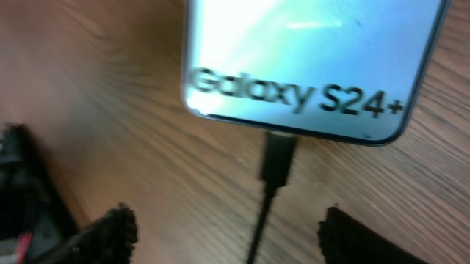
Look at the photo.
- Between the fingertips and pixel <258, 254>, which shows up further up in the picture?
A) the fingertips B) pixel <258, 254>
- A
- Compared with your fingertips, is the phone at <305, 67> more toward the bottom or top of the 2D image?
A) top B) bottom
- A
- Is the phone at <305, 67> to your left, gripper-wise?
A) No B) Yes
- A
